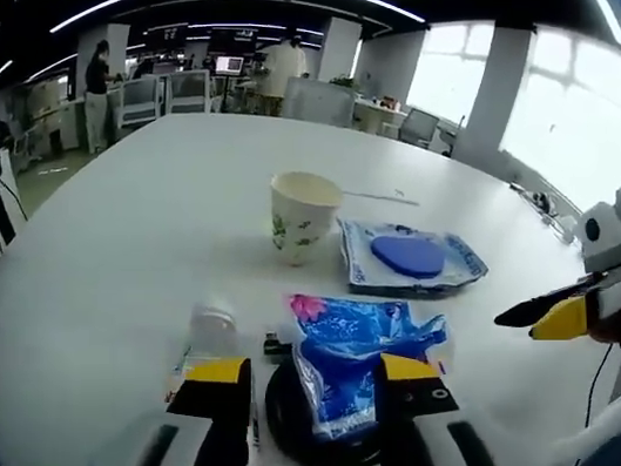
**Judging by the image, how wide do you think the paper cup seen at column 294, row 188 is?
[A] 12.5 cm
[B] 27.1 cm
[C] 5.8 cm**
[C]

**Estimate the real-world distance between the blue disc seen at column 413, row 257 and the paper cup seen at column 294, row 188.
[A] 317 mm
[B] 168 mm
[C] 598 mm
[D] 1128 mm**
[B]

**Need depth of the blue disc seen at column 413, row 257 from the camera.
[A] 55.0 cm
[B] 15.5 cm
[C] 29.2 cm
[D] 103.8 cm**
[C]

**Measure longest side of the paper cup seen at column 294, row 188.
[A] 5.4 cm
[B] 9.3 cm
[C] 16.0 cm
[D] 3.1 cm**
[B]

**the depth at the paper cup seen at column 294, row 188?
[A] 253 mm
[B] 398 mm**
[A]

